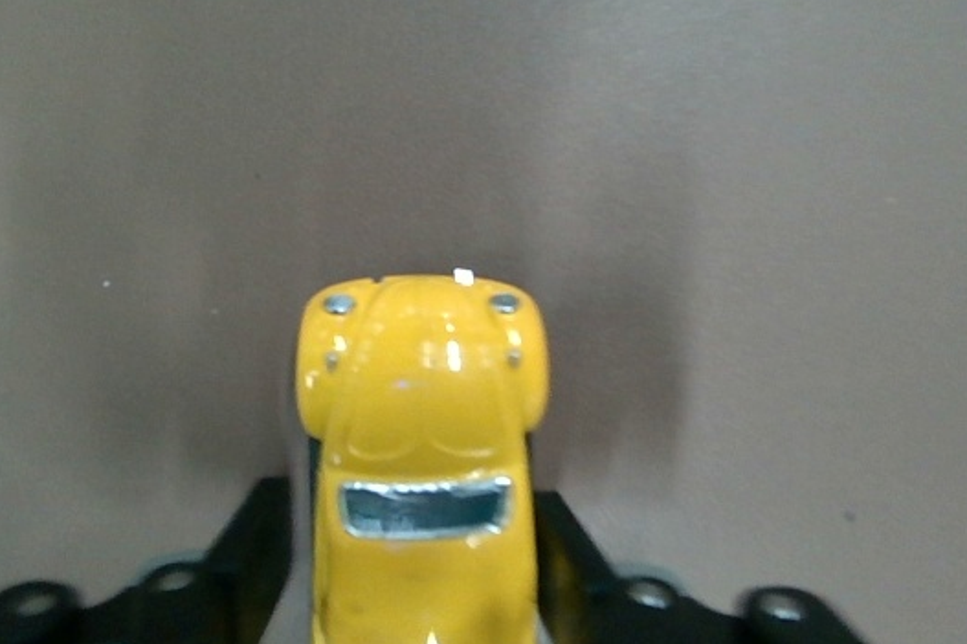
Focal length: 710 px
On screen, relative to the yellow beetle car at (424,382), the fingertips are lower.
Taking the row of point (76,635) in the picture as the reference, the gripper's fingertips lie above it.
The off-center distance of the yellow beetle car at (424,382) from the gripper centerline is 0.4 cm to the right.
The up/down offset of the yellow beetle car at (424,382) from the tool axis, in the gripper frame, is 4.5 cm up.
